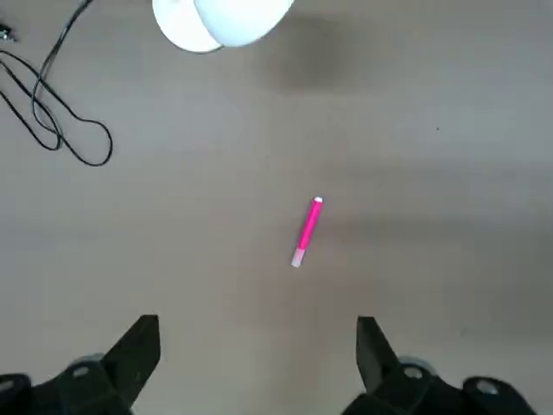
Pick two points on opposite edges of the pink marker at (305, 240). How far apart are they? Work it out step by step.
True size ≈ 13.3 cm
Edges: (296, 267), (320, 197)
Apparent size = √((320 - 296)² + (267 - 197)²) = 74 px
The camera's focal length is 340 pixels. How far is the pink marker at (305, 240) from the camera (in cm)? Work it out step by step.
Distance = focal length × true size / apparent size = 340 × 13.3 / 74 = 61.1 cm
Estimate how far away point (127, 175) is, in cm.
58.2
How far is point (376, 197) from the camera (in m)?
0.594
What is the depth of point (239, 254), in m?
0.613
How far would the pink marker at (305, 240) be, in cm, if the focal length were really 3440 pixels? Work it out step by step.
Distance = focal length × true size / apparent size = 3440 × 13.3 / 74 = 618.3 cm
